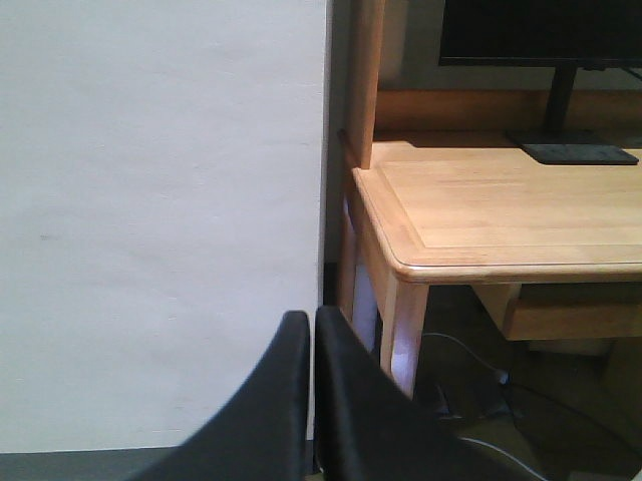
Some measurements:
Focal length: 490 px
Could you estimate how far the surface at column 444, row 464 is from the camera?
6.0 centimetres
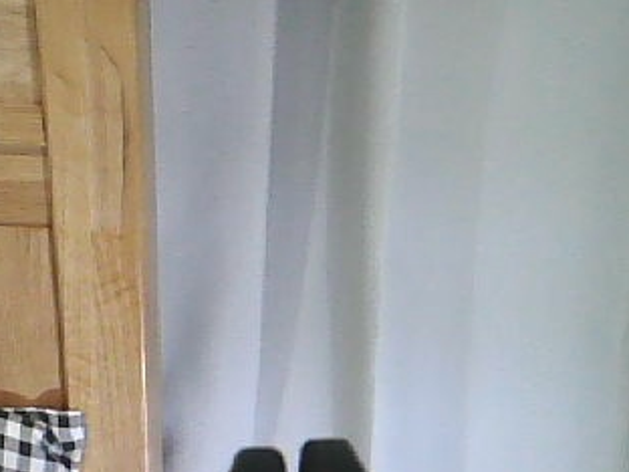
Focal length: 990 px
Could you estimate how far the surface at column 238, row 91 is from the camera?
79.4 centimetres
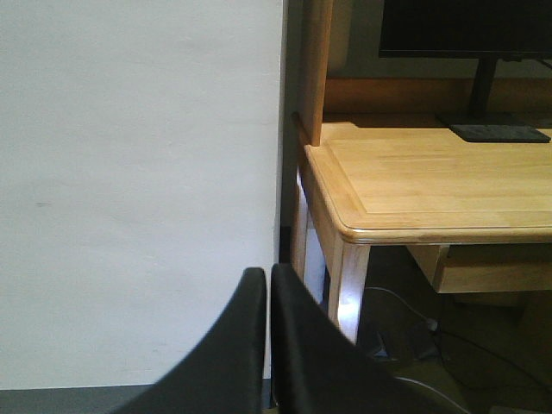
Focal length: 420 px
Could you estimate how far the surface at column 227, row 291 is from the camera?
93.0 centimetres
